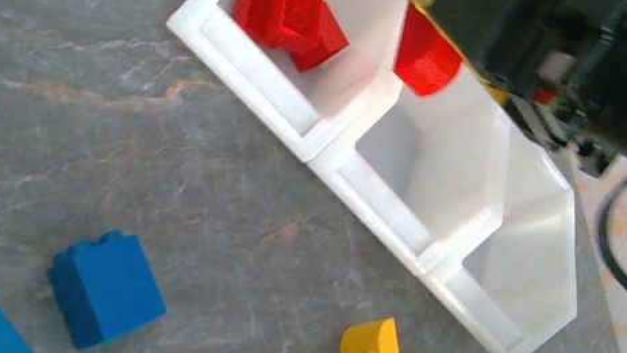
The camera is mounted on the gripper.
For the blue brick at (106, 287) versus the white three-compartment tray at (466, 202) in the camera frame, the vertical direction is down.
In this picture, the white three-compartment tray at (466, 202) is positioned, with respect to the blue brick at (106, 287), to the right.
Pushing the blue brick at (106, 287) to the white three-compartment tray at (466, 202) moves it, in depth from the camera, farther
